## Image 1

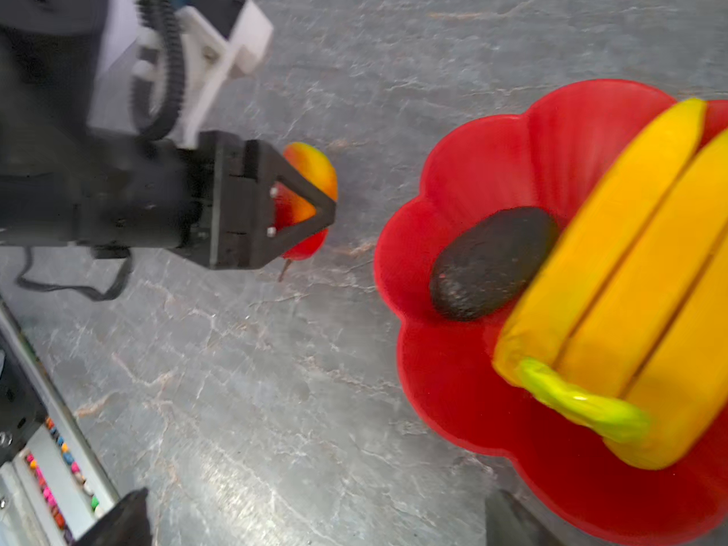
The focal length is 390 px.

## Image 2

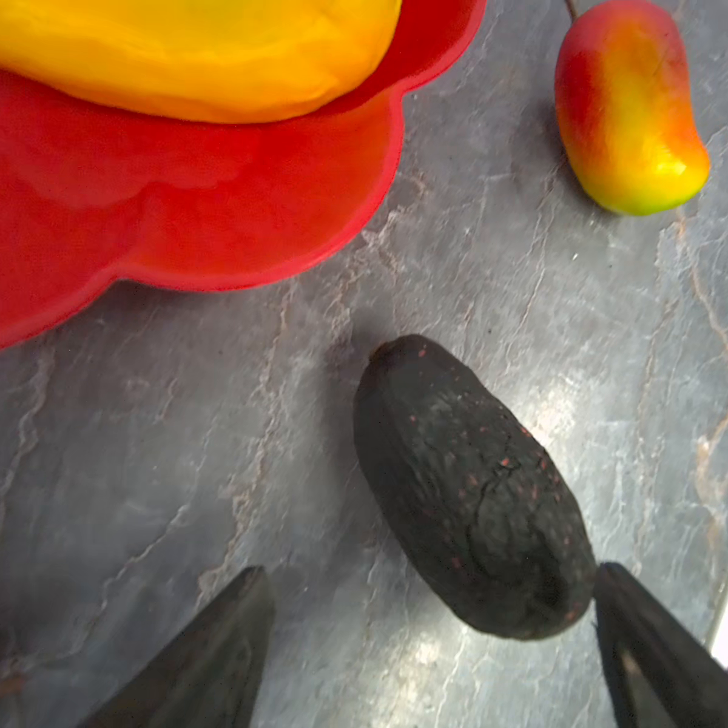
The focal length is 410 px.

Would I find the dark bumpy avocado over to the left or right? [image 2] right
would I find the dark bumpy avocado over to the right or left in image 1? right
